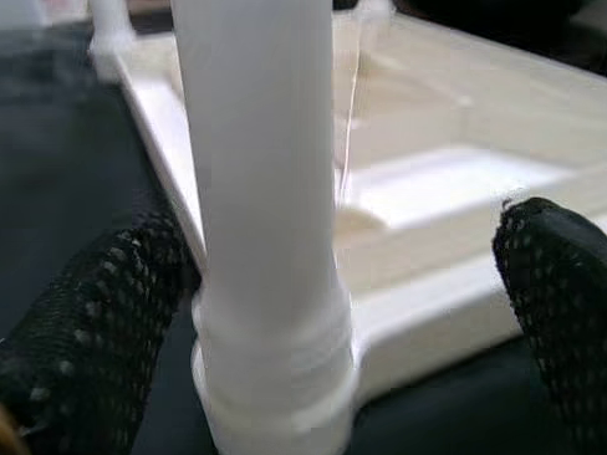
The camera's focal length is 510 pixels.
the white round plastic leg @ (259, 160) vs the point at (605, 302) farther:
The white round plastic leg @ (259, 160)
camera-nearest of the point at (305, 451) and the point at (453, 178):
The point at (305, 451)
the point at (499, 132) camera distance:
0.306 m
distance between the white round plastic leg @ (259, 160) and the point at (605, 302):
0.059 m
